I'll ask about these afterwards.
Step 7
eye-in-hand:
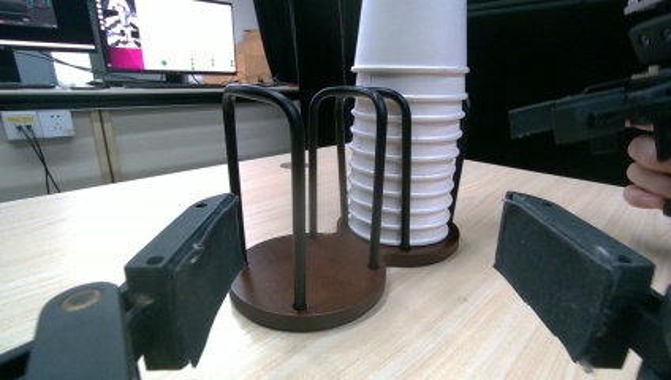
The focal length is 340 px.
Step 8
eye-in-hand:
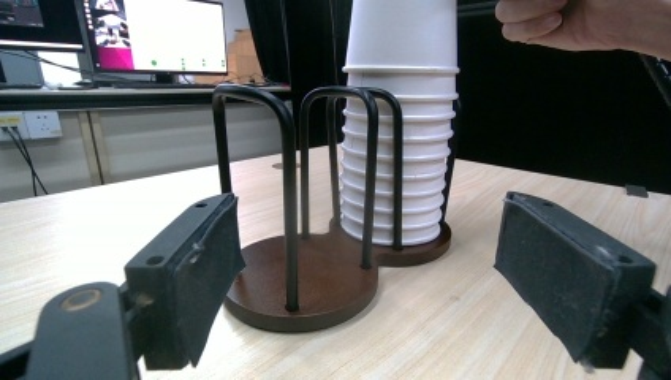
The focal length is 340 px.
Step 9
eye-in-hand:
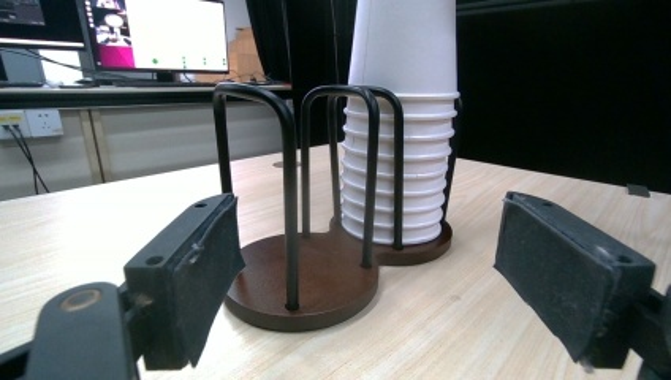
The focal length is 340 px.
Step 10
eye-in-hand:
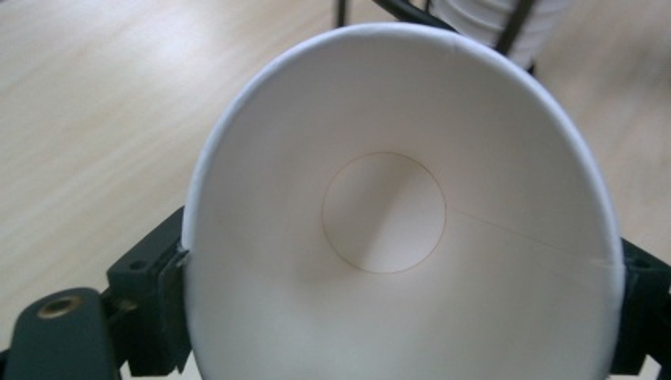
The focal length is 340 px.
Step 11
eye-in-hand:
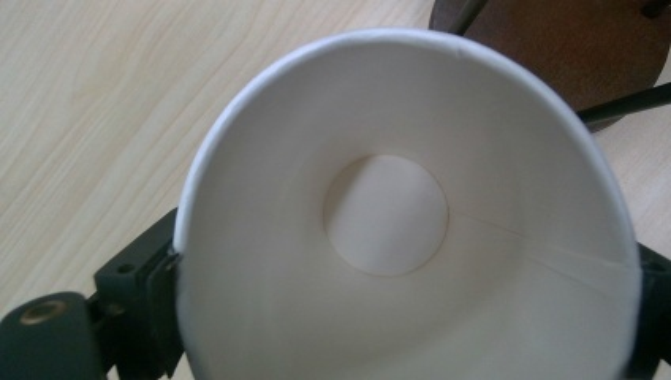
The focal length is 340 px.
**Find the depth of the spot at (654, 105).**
10.9 cm

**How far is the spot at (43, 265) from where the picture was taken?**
18.5 cm

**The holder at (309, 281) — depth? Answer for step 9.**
22.0 cm

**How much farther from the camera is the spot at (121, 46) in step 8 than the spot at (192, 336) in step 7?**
142.2 cm

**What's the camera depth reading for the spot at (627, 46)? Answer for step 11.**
15.5 cm

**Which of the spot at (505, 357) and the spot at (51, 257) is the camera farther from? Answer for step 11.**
The spot at (51, 257)

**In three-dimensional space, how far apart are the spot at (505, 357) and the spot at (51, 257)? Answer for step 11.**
22.2 cm

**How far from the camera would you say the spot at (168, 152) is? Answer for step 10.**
24.9 cm

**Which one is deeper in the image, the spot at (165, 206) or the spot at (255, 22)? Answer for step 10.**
The spot at (255, 22)

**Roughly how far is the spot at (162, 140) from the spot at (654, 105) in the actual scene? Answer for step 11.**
20.8 cm

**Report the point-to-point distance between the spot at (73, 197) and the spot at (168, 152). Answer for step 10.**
6.7 cm

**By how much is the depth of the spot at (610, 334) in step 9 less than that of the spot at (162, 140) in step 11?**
11.7 cm

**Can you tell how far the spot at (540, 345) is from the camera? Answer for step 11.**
6.6 cm

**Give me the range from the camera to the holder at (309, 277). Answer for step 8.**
22.5 cm

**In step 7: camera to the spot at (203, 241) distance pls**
7.1 cm

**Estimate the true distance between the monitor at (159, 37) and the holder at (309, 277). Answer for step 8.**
175.7 cm

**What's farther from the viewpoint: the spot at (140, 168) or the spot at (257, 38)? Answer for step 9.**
The spot at (257, 38)

